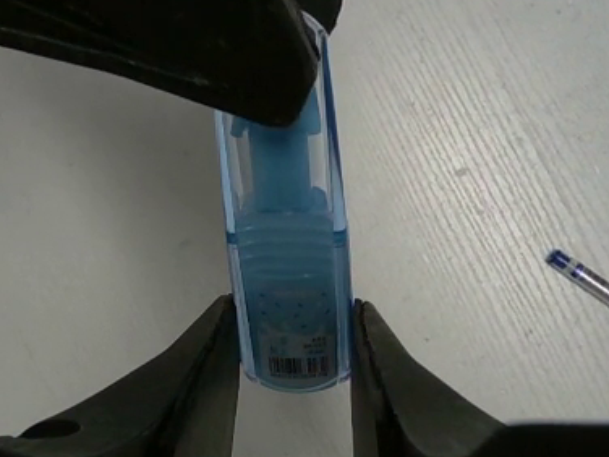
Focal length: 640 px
**What's the z-distance of the blue marker near column 287, row 286 from the camera (centimetres)? Leave out the unit.**
13.0

**Measure how far pixel column 430, row 449 and the blue marker near column 287, row 286 are from each other. Use centimetres. Leave out the unit.**
9.2

**Which lies at the greater depth: pixel column 185, row 42 or pixel column 430, row 449?**
pixel column 185, row 42

**What's the distance between pixel column 185, row 42 and pixel column 146, row 217 (centimetres)? Leave out the unit.**
26.8

